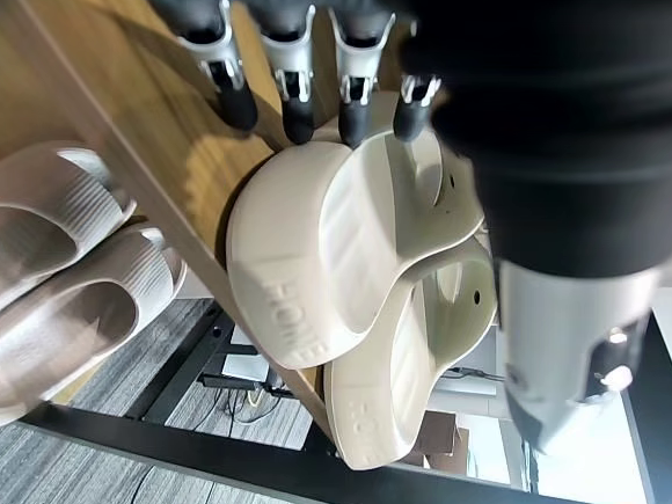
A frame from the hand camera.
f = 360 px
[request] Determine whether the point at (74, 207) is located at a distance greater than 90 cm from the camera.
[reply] No
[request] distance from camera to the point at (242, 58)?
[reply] 15.4 cm
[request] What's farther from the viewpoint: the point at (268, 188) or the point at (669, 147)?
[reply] The point at (268, 188)
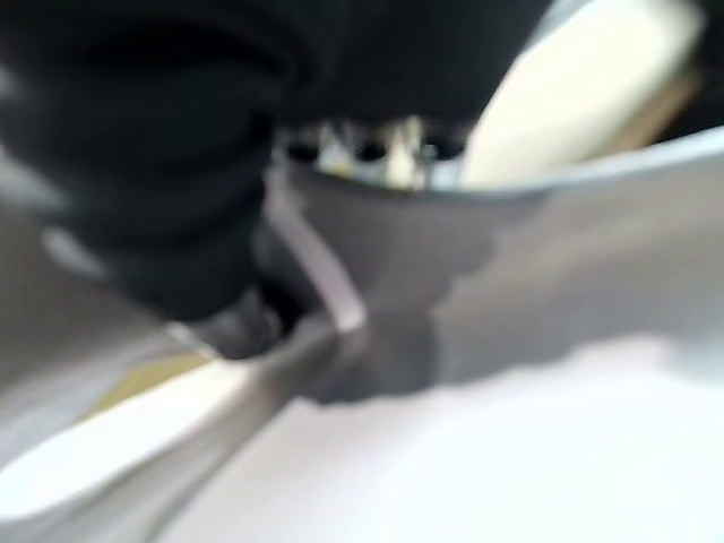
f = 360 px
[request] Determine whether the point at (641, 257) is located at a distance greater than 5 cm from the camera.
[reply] Yes
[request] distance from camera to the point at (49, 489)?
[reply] 11.6 cm
